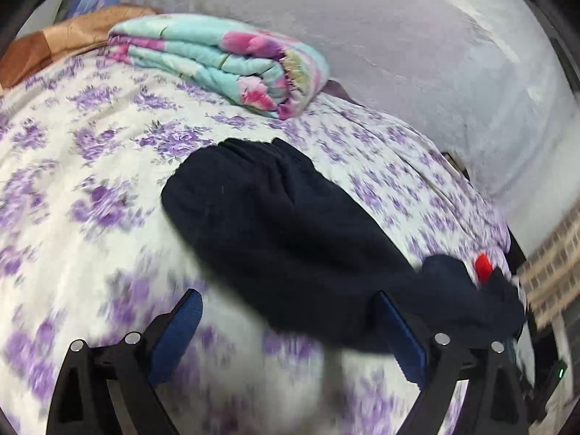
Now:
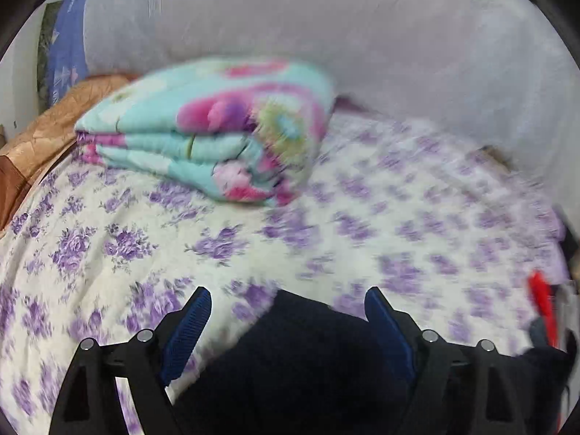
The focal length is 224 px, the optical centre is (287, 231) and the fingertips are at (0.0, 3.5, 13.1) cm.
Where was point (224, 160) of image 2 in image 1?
[248, 75]
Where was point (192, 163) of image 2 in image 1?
[220, 71]
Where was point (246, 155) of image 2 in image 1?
[269, 73]
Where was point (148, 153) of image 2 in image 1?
[182, 58]
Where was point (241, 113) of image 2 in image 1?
[274, 46]
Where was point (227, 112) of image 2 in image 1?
[263, 43]
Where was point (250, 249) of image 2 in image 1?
[257, 129]
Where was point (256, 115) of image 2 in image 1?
[286, 50]
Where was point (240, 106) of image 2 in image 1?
[274, 43]
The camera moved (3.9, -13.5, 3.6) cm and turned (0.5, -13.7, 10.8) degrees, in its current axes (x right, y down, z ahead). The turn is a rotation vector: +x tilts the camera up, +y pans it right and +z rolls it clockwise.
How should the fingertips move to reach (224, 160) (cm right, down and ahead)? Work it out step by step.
Match in image 1: (248, 75)
Lens distortion: too large to triangulate
Depth ≈ 23.4 cm
Right of the camera ≈ -6.9 cm
Down from the camera ≈ -7.9 cm
From the fingertips = (right, down, depth) - fingertips = (-6.9, -7.9, 23.4) - (0.0, 3.5, 13.1) = (-6.9, -11.4, 10.3) cm
Between the fingers? no
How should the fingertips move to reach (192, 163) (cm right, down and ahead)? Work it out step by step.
Match in image 1: (220, 71)
Lens distortion: too large to triangulate
Depth ≈ 24.5 cm
Right of the camera ≈ -11.5 cm
Down from the camera ≈ -8.2 cm
From the fingertips = (right, down, depth) - fingertips = (-11.5, -8.2, 24.5) - (0.0, 3.5, 13.1) = (-11.5, -11.7, 11.4) cm
Between the fingers? no
